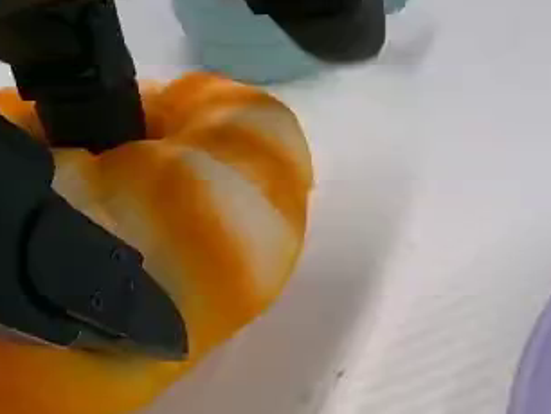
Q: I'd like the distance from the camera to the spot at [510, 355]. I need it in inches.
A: 8.3 in, roughly.
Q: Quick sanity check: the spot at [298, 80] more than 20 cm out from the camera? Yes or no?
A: Yes.
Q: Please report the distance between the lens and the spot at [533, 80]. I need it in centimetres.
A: Looks like 29.7 cm.
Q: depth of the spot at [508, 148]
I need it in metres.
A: Close to 0.268 m.
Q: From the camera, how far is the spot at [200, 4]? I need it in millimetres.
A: Around 283 mm.
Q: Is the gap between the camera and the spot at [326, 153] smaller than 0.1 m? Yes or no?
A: No.
